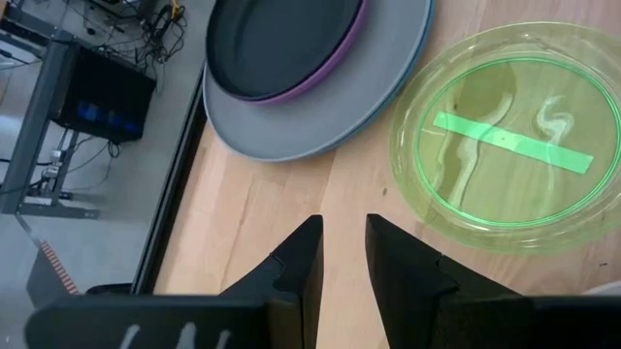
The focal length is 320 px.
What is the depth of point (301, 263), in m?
0.070
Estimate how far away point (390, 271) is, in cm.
8.1
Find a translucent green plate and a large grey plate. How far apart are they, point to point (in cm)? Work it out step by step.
Translucent green plate: at (506, 149), depth ≈ 21.2 cm
Large grey plate: at (278, 132), depth ≈ 31.5 cm
Offset in the image plane ≈ 16.7 cm
Depth offset = 31.5 - 21.2 = 10.3 cm
Total distance = √(offset in the image plane² + depth offset²) = √(16.7² + 10.3²) = 19.6 cm
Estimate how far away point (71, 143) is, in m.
2.435
